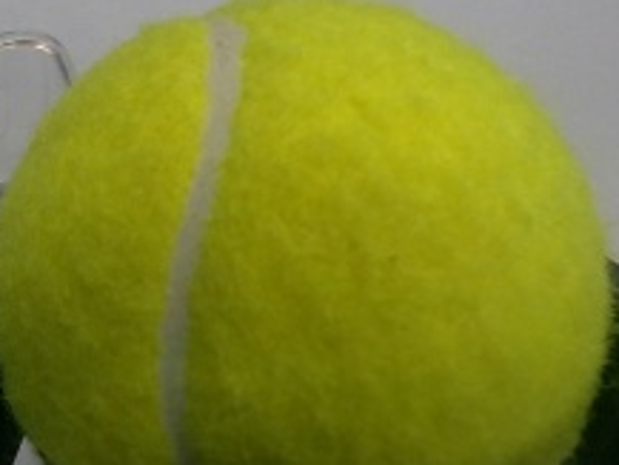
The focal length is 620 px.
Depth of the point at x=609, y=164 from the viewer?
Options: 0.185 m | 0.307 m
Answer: 0.307 m
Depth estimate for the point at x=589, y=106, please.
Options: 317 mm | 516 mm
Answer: 317 mm
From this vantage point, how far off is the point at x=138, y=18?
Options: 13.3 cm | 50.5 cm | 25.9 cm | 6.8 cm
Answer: 25.9 cm
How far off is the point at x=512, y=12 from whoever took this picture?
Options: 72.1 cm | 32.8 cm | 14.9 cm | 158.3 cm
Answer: 32.8 cm
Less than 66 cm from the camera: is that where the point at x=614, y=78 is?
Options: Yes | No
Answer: Yes
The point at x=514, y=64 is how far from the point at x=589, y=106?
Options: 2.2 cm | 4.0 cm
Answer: 4.0 cm
